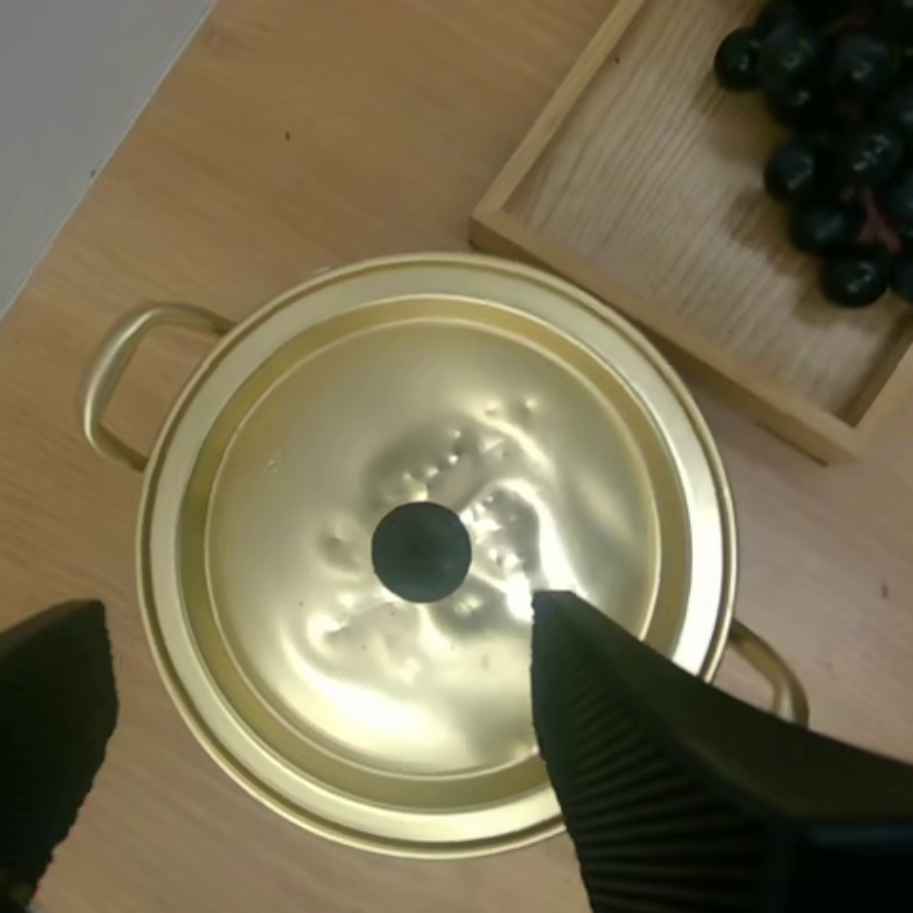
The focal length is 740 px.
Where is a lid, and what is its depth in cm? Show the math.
Location: (425, 442)
Edge pixels: (218, 760), (637, 335)
Span in the image = sqrt((637 - 218)^2 + (760 - 335)^2) = 597 px
Real span: about 17.0 cm
Distance = focal length * real span / span in the image = 740 * 17.0 / 597 = 21.1 cm
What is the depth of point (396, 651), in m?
0.209
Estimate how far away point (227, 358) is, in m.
0.216
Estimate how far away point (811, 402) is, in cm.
26.7
